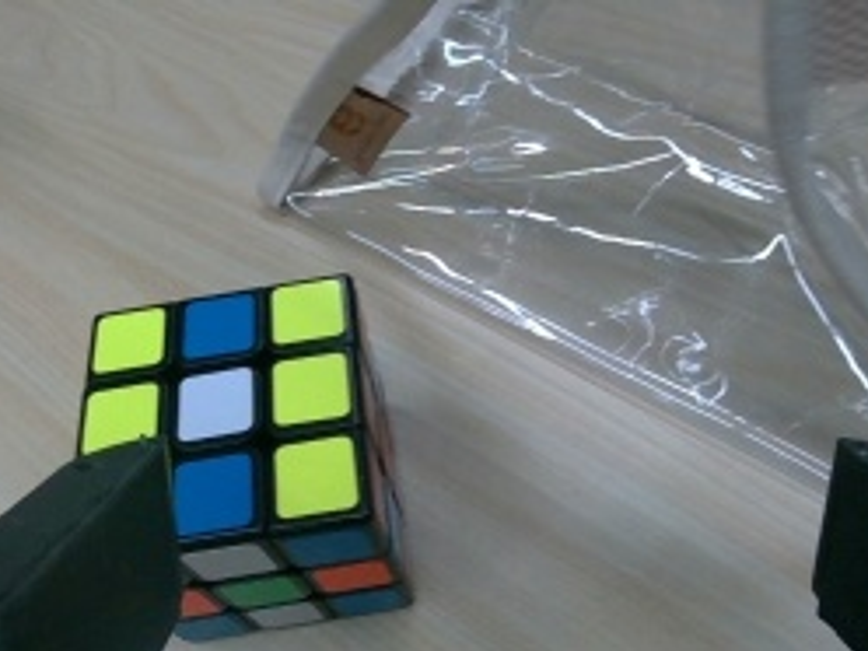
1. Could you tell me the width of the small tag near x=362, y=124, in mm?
16 mm
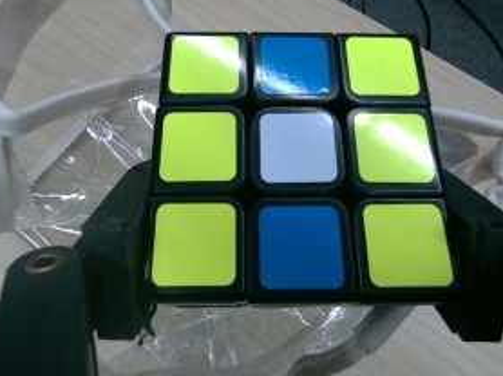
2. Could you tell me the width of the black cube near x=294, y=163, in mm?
59 mm
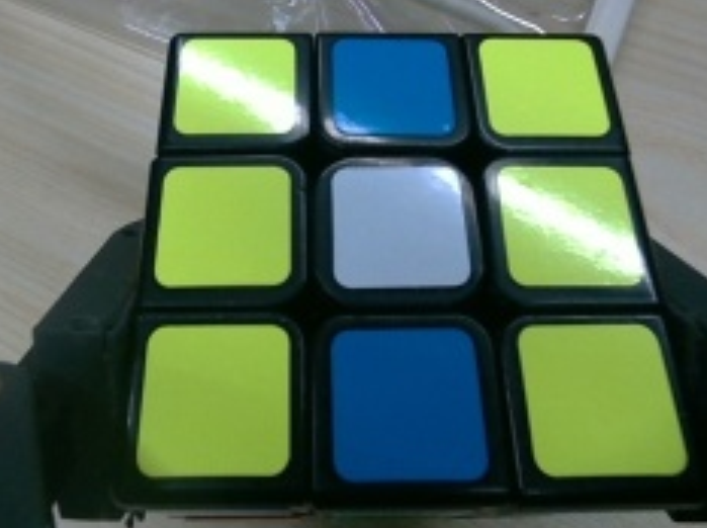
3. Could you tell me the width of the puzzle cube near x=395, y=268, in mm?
50 mm
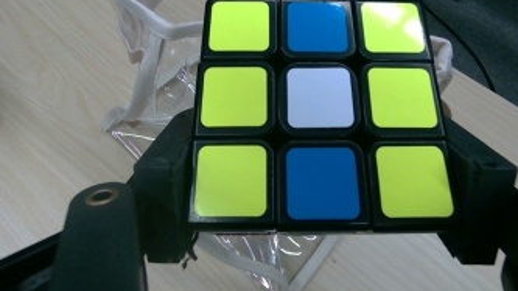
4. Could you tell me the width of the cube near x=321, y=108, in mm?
59 mm
